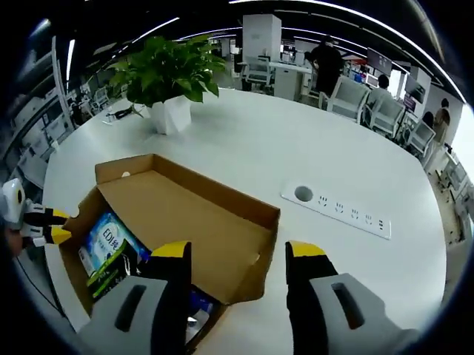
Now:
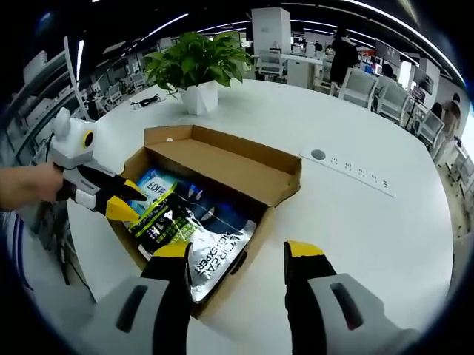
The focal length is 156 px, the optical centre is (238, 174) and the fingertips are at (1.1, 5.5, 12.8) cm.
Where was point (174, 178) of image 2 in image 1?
[125, 231]
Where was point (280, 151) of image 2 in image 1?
[255, 201]
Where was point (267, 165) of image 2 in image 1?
[238, 215]
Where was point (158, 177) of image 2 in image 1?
[113, 223]
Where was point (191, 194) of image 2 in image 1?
[139, 260]
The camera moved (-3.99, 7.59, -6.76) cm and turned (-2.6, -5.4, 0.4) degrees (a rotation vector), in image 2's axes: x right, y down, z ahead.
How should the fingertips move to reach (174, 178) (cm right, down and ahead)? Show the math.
Same point in image 1: (125, 231)
Lens distortion: too large to triangulate
Estimated depth ≈ 27.9 cm
Right of the camera ≈ -12.1 cm
Down from the camera ≈ 0.7 cm
From the fingertips = (right, down, depth) − fingertips = (-12.1, 0.7, 27.9) − (1.1, 5.5, 12.8) = (-13.2, -4.8, 15.1) cm
Is that point where the fingertips would close? no
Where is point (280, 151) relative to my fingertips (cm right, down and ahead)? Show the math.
Same point in image 1: (255, 201)
Lens distortion: small
Corrected for the turn = (255, 201) rotated by (2.6, 5.4, -0.4) degrees = (270, 194)
Parallax in y = 194 − 151 = 43 px
Pixels from centre = 194 − 174 = 20 px
Depth = (focal length × move down − pixels from centre × move ahead) ÷ parallax = (156 × 7.59 − 20 × (-6.76)) ÷ 43 = (1184.04 − (-135.2)) ÷ 43 = 1319.24 ÷ 43 = 30.7 cm
Right of the camera ≈ 8.6 cm
Down from the camera ≈ -4.6 cm
From the fingertips = (right, down, depth) − fingertips = (8.6, -4.6, 30.7) − (1.1, 5.5, 12.8) = (7.5, -10.1, 17.9) cm
Is that point where the fingertips would close? no
